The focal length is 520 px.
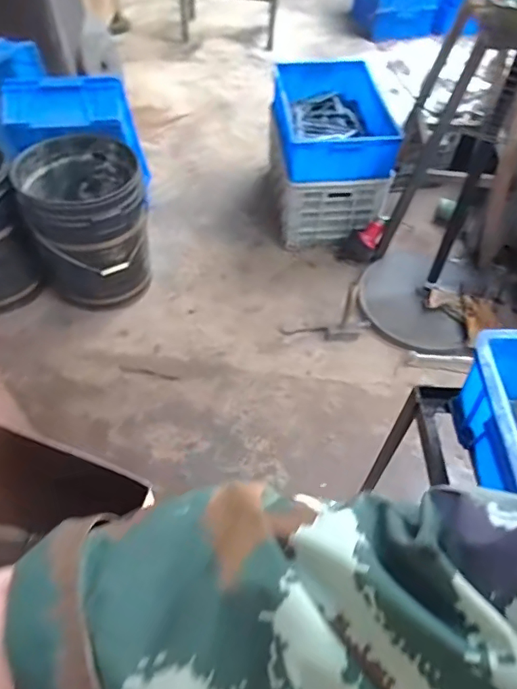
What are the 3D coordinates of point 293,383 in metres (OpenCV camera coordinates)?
(0.106, 0.123, 1.582)

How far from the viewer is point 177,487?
131.2cm

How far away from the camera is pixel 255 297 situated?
1800 mm

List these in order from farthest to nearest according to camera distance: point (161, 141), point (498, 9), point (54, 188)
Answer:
point (161, 141) > point (54, 188) > point (498, 9)

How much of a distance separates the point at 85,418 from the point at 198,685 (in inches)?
53.15

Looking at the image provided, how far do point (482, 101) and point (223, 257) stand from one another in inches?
44.59

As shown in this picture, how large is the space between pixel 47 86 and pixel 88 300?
25.88 inches

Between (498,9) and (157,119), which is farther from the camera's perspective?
(157,119)

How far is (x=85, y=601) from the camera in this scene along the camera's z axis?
0.199 metres

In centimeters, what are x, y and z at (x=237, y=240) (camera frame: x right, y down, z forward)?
(-8.3, -40.4, 205.3)

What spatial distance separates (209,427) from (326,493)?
37.2 centimetres

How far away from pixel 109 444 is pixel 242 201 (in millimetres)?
1213

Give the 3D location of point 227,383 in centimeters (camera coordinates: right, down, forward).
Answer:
(-9.5, 12.2, 157.6)

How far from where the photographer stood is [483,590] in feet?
0.542

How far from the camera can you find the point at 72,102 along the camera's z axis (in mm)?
1630

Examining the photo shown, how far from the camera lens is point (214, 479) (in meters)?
1.347

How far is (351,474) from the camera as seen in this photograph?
4.560ft

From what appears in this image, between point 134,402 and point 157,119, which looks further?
point 157,119

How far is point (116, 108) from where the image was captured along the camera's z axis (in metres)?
1.630

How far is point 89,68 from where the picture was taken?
8.295 ft

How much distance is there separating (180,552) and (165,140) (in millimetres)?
2586

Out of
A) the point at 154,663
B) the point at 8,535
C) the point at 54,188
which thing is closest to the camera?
the point at 154,663

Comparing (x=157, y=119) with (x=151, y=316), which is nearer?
(x=151, y=316)
